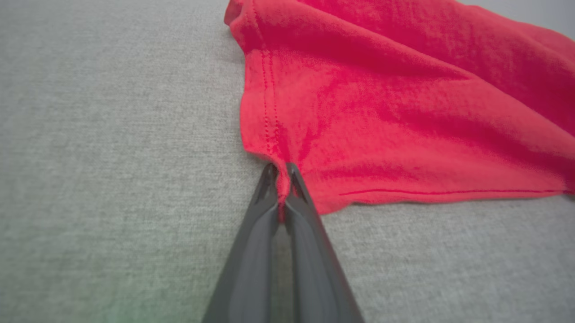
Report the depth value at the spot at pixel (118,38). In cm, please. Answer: 15 cm
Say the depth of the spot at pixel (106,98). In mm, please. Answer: 115 mm
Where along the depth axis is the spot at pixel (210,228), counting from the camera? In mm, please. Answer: 84 mm
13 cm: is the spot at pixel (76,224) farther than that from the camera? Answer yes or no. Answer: No
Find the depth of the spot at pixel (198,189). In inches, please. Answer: 4 in
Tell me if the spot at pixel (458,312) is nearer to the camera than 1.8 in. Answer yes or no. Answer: No
